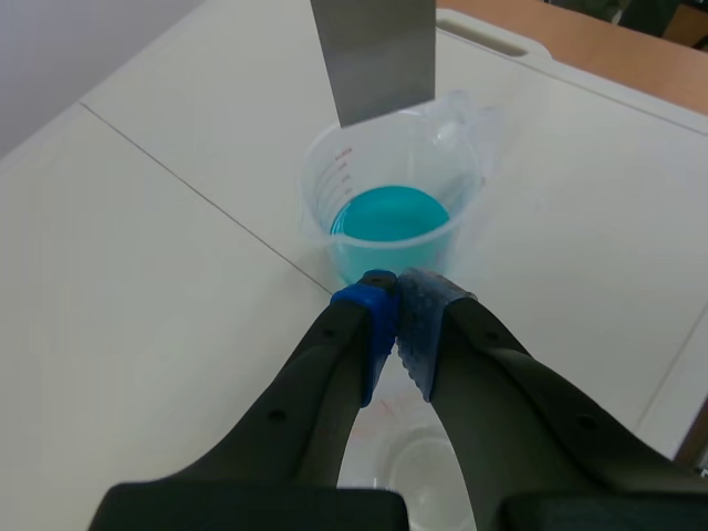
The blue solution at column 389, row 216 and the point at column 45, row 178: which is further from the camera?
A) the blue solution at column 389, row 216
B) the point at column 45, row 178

B

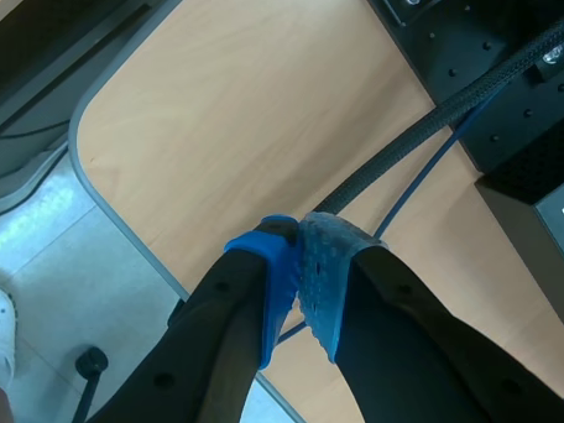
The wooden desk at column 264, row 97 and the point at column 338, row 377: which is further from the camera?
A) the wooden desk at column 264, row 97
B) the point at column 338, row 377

B

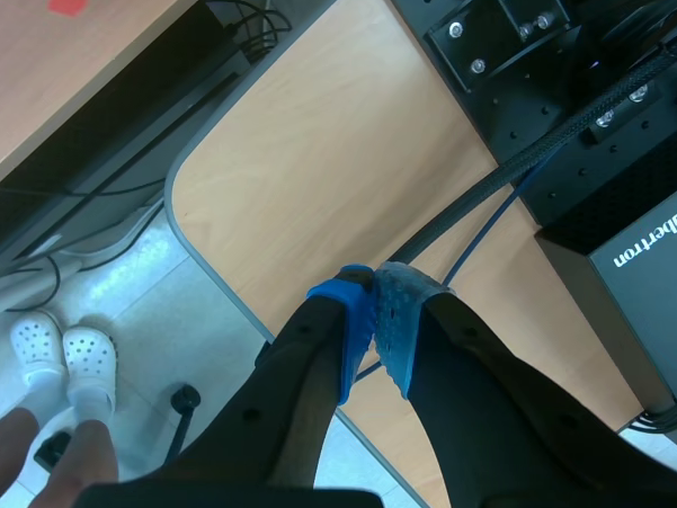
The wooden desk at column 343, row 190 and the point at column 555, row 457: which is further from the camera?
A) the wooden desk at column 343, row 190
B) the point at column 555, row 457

A

